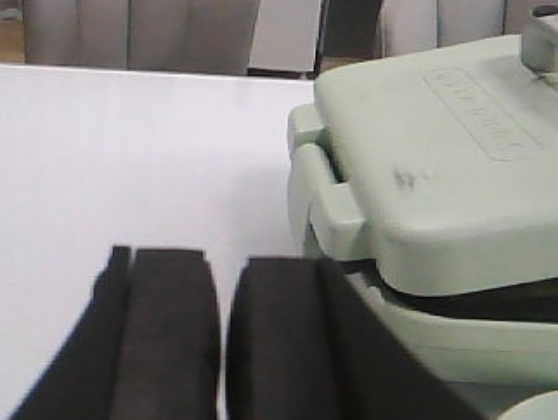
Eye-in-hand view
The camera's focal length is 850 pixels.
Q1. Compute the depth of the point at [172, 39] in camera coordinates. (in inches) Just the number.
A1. 68.5

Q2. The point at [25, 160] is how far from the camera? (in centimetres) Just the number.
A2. 65.7

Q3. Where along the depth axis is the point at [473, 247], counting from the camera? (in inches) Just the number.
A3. 15.5

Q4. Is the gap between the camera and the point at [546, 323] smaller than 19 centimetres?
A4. no

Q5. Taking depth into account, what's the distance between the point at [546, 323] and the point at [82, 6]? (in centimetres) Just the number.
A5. 140.3

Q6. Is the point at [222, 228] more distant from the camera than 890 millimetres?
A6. no

